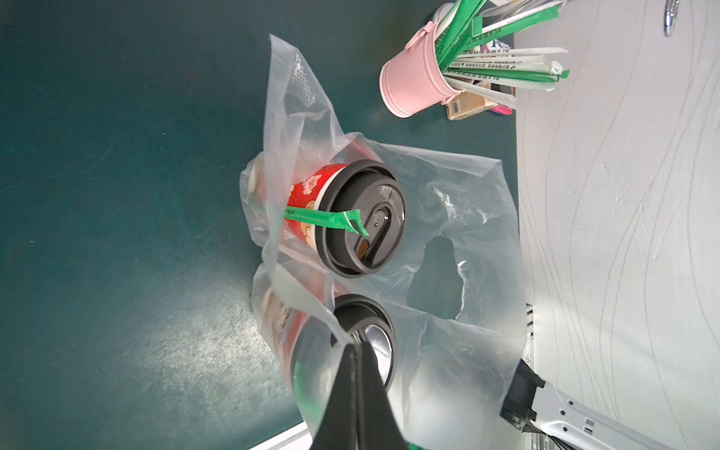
Question: Looking at the image, how far left or right of the fingertips is the green straw seen at column 338, row 221, in cm?
Answer: left by 1.1

Question: teleop check: sideways distance from claw to the black lid seen at column 363, row 188, in cm?
Answer: right by 0.5

Question: What is the forward (approach-axis) distance from the jaw tips to the black lid seen at column 363, row 188, in cm? Digits only.
Answer: 9.6

